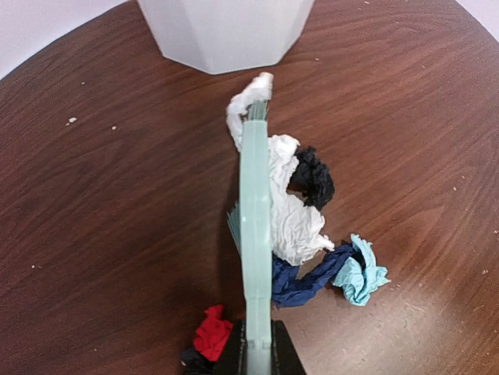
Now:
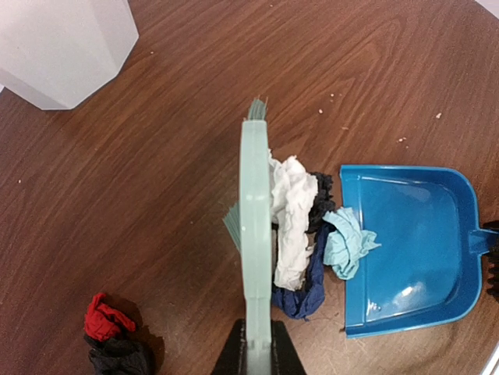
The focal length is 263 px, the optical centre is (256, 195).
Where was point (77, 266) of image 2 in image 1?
[190, 263]
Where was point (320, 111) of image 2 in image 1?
[454, 188]
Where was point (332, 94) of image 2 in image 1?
[463, 177]
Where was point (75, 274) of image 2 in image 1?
[183, 272]
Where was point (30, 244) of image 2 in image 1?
[114, 212]
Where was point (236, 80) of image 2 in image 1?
[399, 130]
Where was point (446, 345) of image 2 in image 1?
out of view
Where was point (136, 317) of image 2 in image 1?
hidden
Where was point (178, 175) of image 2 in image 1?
[341, 204]
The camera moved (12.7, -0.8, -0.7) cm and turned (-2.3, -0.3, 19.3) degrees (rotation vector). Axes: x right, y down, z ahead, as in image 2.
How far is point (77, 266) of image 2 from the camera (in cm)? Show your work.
Same point in image 1: (190, 263)
Lens distortion: too large to triangulate
Depth by eye ≈ 18.7 cm
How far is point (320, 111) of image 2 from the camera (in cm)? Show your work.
Same point in image 1: (454, 188)
Lens distortion: too large to triangulate
Depth by eye ≈ 21.3 cm
